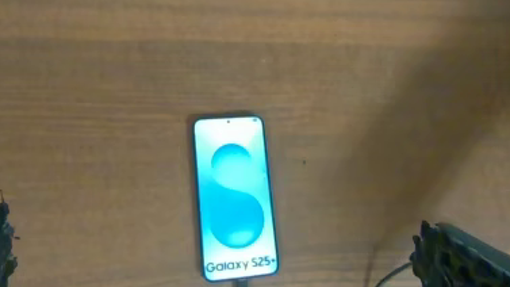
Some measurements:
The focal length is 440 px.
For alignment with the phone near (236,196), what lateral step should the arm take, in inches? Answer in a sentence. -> The lateral offset of the phone near (236,196) from the gripper fingertips is 0.5 in right.
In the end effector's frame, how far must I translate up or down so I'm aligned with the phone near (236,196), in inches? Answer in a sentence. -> The TCP, moving up or down in the end effector's frame to center on the phone near (236,196), needs to go 8.7 in down.
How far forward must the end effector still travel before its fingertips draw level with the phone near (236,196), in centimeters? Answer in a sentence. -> The approach depth from the fingertips to the phone near (236,196) is about 27.8 cm.
